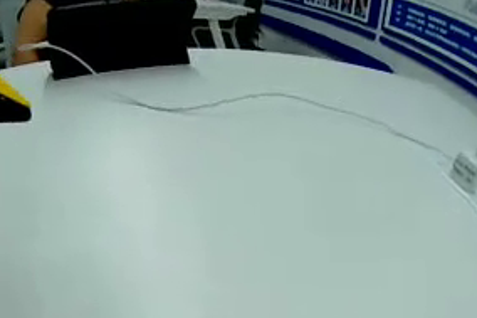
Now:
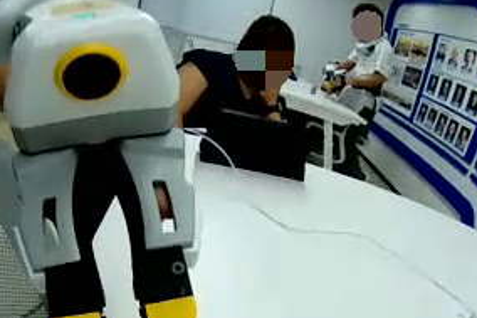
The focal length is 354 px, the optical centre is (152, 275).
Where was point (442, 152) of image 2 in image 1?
[343, 24]
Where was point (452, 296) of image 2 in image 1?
[423, 145]
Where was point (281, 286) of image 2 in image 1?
[186, 184]
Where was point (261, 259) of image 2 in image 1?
[147, 158]
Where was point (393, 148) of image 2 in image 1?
[290, 34]
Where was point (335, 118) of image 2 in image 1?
[219, 15]
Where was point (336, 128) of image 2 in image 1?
[224, 25]
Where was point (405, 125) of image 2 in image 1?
[297, 8]
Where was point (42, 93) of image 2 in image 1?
moved
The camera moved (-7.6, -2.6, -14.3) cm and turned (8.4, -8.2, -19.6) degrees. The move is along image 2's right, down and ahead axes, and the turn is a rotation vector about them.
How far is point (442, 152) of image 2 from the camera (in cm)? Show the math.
In image 1: (343, 24)
Lens distortion: too large to triangulate
Depth ≈ 220.9 cm
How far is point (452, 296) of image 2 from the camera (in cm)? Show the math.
In image 1: (423, 145)
Lens distortion: too large to triangulate
Depth ≈ 45.5 cm
